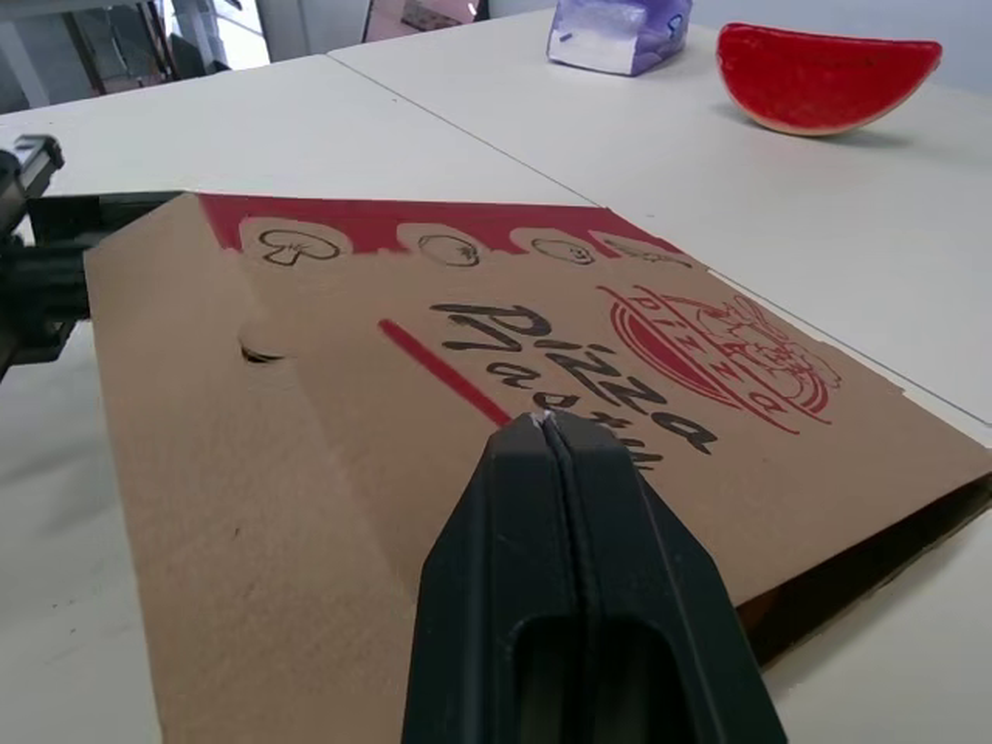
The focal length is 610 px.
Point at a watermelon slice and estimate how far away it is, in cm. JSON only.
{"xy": [800, 84], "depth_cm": 41.4}
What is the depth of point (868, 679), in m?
0.162
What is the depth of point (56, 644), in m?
0.177
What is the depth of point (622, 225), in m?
0.274
